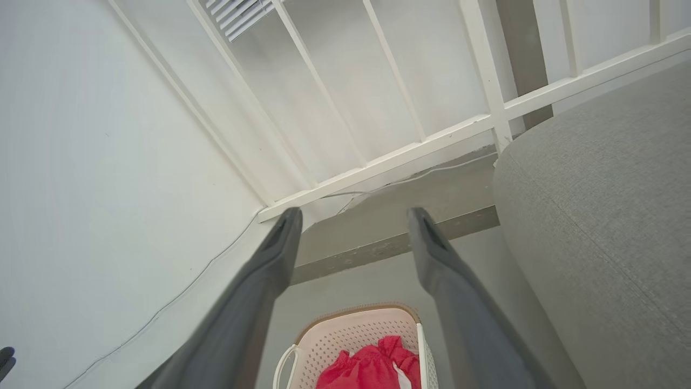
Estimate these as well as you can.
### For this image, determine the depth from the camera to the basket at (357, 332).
Depth: 54.3 centimetres.

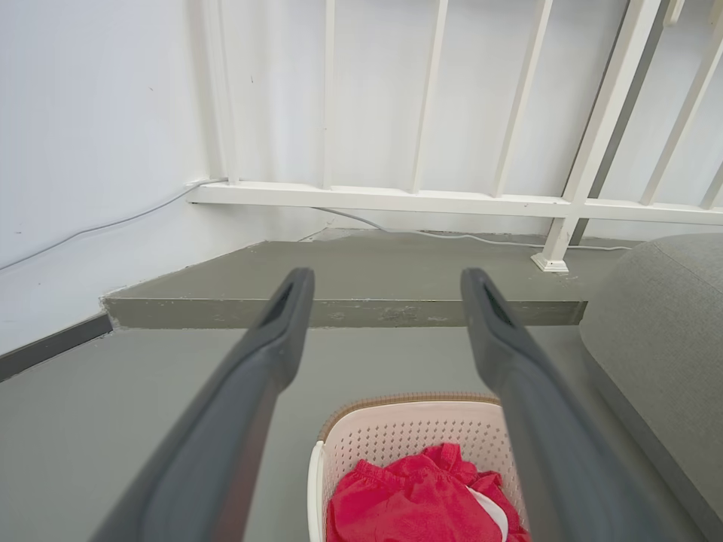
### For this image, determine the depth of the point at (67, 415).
Depth: 57.7 centimetres.

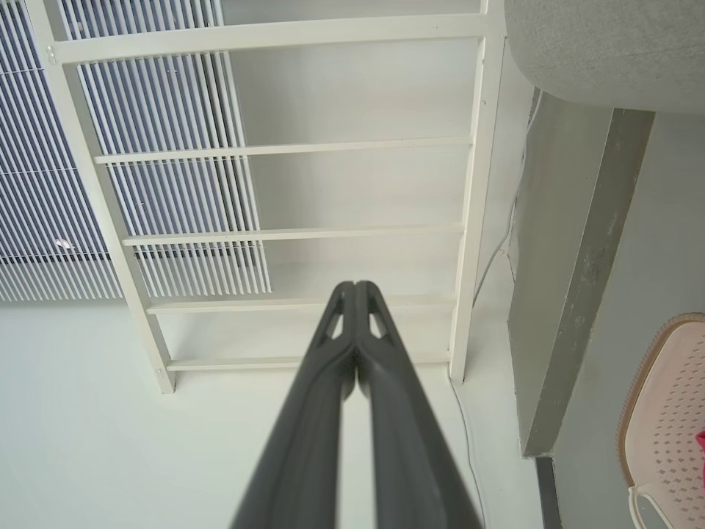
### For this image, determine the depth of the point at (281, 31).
Depth: 64.8 centimetres.

